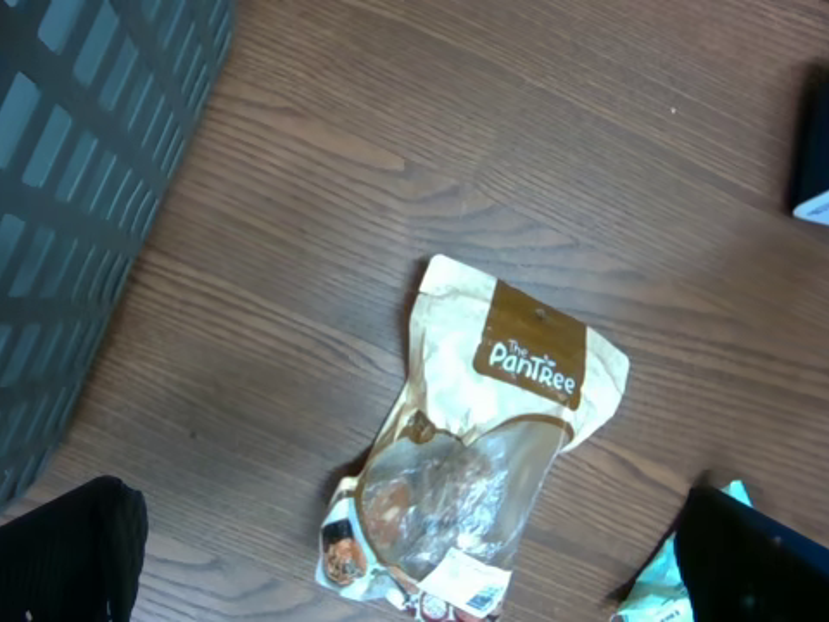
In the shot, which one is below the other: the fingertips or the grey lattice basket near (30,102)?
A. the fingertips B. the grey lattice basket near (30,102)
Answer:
A
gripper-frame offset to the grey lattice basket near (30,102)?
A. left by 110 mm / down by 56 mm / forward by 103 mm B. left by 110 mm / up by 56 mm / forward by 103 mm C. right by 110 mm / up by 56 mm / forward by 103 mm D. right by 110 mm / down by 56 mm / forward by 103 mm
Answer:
B
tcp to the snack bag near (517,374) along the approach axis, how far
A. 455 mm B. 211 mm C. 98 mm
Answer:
B
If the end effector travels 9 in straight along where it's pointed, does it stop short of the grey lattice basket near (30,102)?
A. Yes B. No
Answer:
B
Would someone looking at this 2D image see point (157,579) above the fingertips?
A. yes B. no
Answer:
B
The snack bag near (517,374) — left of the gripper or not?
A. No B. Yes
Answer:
A
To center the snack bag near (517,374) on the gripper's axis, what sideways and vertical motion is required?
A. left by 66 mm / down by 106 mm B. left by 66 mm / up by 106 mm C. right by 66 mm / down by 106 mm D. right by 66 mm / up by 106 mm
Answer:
C
